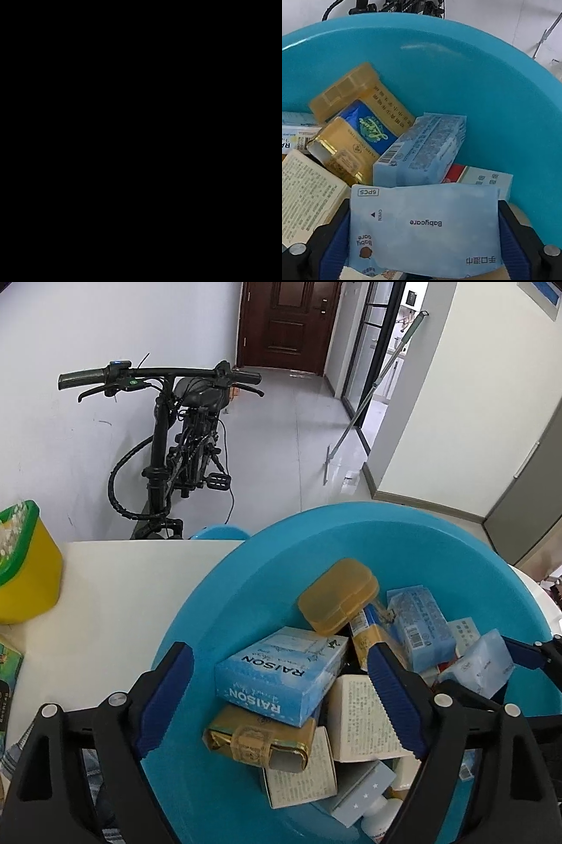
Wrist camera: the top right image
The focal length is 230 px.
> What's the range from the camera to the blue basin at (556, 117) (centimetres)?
12.4 centimetres
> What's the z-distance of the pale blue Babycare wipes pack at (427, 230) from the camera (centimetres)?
9.9 centimetres
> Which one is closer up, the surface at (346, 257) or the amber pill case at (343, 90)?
the surface at (346, 257)
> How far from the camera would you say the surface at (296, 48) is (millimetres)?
168 millimetres
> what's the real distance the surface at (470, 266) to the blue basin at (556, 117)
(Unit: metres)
0.098 metres
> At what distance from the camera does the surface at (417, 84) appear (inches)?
7.4 inches
